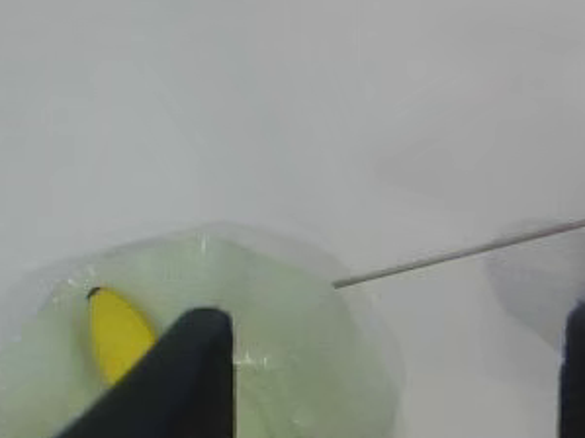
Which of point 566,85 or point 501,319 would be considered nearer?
point 501,319

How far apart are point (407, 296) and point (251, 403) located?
12.1cm

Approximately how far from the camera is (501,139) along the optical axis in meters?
0.69

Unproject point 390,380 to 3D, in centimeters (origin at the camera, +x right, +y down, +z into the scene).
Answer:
(6.0, 9.8, 59.8)

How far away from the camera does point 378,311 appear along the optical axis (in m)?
0.62

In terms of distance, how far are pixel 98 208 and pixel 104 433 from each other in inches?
22.35

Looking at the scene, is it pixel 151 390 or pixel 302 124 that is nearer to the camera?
pixel 151 390

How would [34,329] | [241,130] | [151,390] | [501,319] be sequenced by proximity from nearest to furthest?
[151,390] → [34,329] → [501,319] → [241,130]

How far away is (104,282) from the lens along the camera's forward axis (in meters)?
0.57

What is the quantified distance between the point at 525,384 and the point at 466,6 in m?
0.32

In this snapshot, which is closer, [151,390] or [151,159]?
[151,390]

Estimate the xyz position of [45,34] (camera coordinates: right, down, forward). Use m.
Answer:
(-0.181, -0.137, 0.721)

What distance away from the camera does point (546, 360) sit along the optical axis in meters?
0.61

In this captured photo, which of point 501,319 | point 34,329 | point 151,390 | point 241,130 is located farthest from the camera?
point 241,130

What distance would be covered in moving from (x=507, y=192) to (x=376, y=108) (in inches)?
4.51

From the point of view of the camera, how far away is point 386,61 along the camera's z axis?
725 millimetres

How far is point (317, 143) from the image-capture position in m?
0.68

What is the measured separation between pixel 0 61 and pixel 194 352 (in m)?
0.64

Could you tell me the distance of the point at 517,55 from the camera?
736mm

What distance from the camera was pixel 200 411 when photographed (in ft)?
0.34

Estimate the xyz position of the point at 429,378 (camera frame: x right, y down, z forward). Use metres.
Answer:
(0.084, 0.098, 0.599)

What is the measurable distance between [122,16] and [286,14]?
0.12 m

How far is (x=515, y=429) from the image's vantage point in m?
0.58
